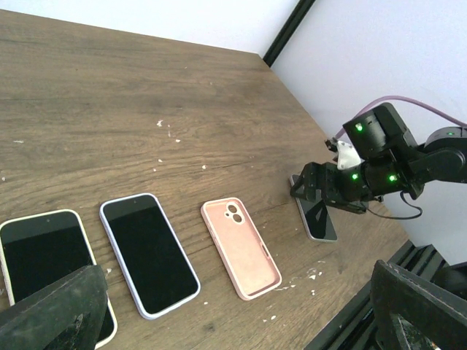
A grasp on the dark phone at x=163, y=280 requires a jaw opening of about 0.072 m.
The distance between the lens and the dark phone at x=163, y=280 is 0.329 m.
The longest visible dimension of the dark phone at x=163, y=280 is 0.145 m.
